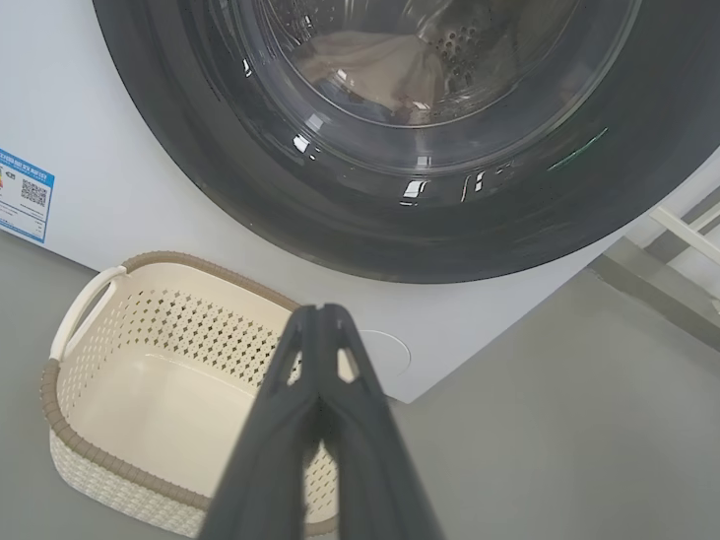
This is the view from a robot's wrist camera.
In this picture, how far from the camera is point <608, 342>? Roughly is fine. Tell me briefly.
Roughly 115 cm.

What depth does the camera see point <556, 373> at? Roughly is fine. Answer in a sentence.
I'd estimate 94 cm.

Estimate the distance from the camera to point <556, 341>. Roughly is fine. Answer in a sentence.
The camera is 102 cm from point <556, 341>.

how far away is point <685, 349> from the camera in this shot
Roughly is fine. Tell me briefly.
About 137 cm.

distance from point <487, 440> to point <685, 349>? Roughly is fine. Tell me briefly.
Around 97 cm, point to point.

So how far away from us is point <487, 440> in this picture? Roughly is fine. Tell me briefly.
About 72 cm from the camera.

